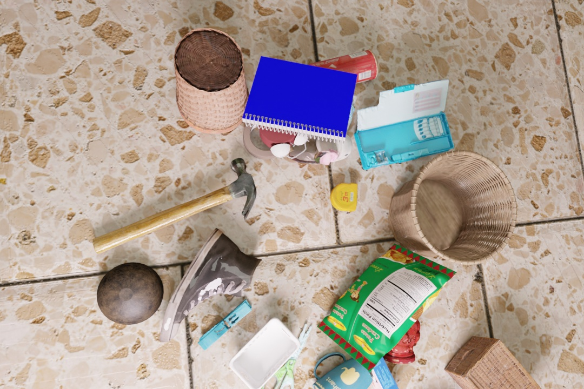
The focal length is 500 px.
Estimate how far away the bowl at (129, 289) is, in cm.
95.2
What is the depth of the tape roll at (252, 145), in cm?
107.4
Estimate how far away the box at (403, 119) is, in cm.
113.7
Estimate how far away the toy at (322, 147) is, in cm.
109.7
